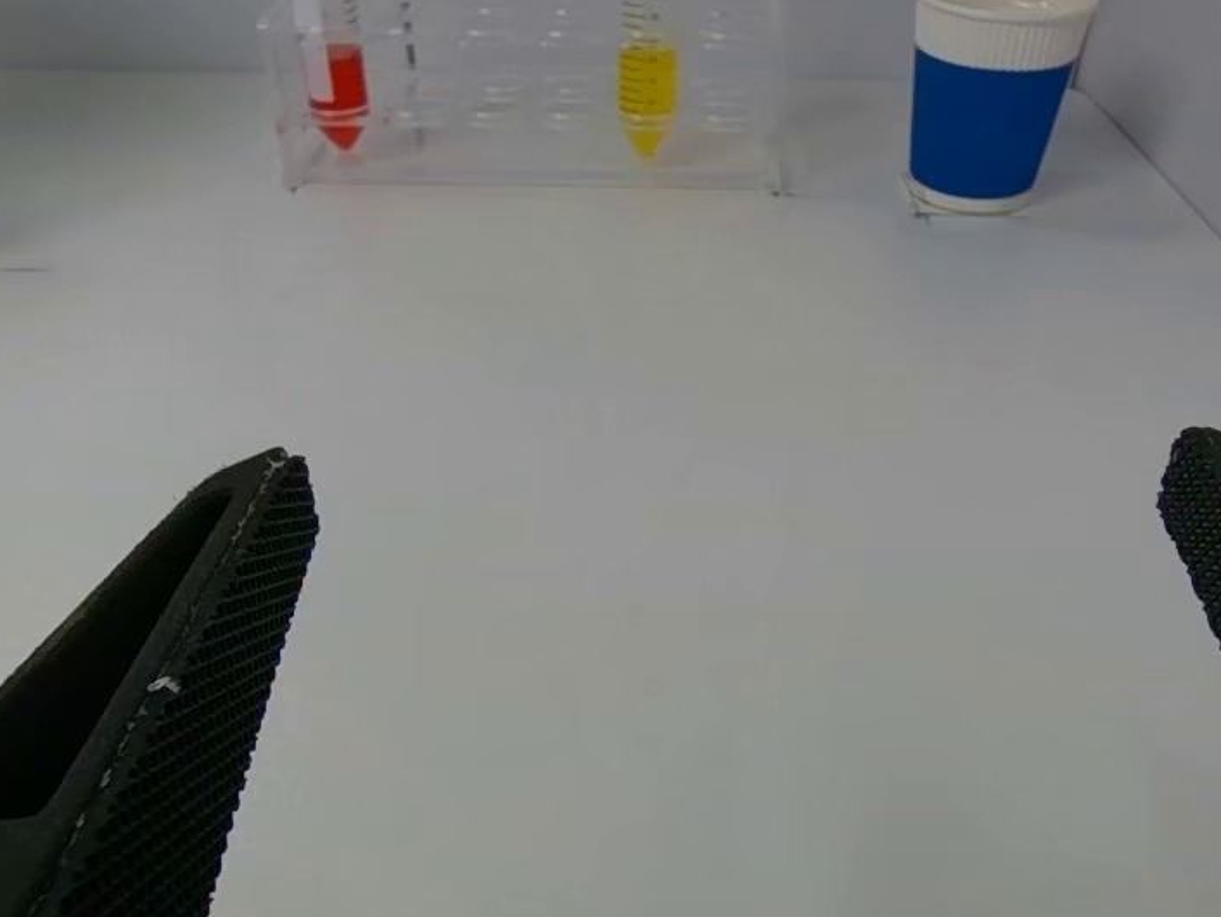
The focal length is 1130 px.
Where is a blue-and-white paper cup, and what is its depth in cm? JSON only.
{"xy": [1000, 28], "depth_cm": 46.1}
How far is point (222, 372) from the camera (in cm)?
40.9
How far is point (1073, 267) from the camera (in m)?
0.483
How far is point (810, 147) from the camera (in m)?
0.586
